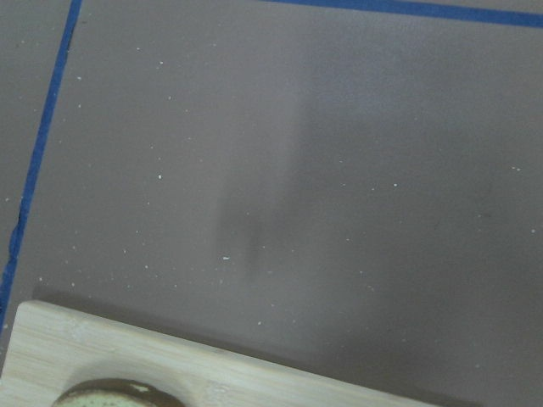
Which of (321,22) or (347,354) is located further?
(321,22)

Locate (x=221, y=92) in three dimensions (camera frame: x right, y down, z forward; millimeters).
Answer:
(-39, -84, 302)

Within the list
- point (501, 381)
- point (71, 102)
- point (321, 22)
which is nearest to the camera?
point (501, 381)

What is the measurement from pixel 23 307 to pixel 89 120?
152 millimetres

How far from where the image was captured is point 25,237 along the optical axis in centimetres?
31.6

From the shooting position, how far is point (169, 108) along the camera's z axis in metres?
0.308

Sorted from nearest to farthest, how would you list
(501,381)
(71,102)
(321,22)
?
(501,381) < (321,22) < (71,102)

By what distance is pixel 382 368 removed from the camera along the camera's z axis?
0.264 metres

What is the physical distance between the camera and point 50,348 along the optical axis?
11.26 inches

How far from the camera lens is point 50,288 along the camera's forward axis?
0.308m

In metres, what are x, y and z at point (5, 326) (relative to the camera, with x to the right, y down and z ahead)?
(-0.213, 0.099, 0.311)

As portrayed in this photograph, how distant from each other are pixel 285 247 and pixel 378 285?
0.228 ft

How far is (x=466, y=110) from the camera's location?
27.2 centimetres

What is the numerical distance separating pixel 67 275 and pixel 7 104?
0.512 feet

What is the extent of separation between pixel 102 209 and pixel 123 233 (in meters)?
0.026

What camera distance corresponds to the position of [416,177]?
0.273 m

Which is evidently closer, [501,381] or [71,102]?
[501,381]

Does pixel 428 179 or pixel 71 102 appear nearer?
pixel 428 179

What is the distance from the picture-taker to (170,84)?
309 mm

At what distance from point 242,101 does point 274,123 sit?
0.101 feet

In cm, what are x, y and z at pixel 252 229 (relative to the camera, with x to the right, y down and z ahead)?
(-1.5, 2.0, 28.8)

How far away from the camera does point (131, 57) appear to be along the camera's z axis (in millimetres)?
318

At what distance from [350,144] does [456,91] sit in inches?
3.19
